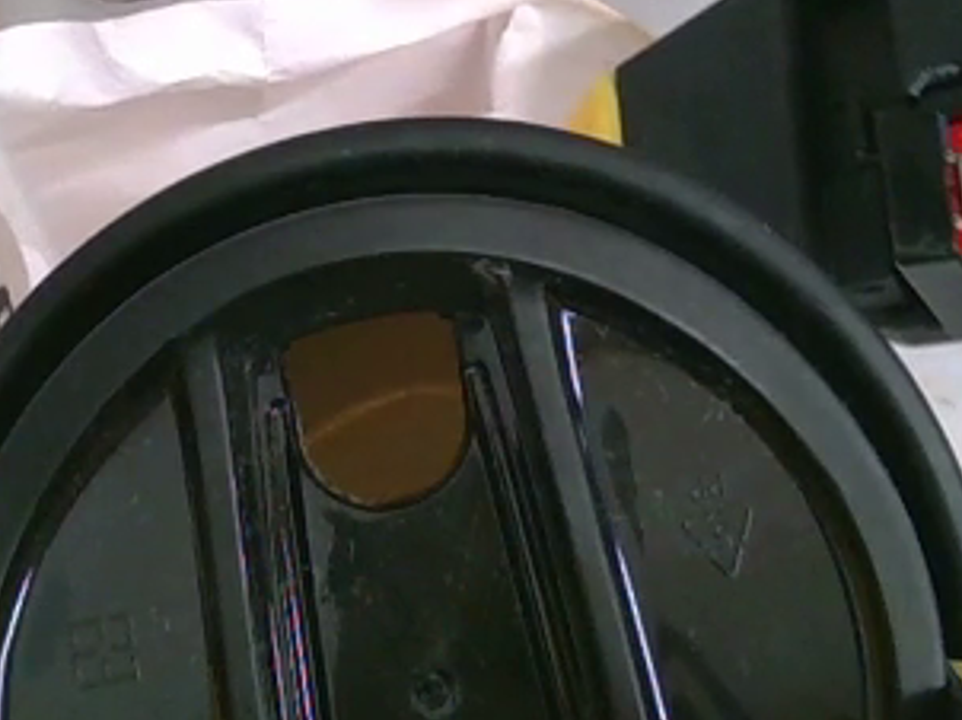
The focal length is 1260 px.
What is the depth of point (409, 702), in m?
0.091
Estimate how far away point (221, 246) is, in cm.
9.6
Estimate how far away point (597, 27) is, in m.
0.258
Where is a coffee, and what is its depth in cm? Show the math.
Location: (425, 469)
Edges: (364, 322), (400, 500)
Size in pixels = √((400 - 364)² + (500 - 322)²) = 182 px
True size ≈ 1.4 cm
Distance from the camera = focal length · true size / size in pixels = 1260 · 1.4 / 182 = 9.7 cm
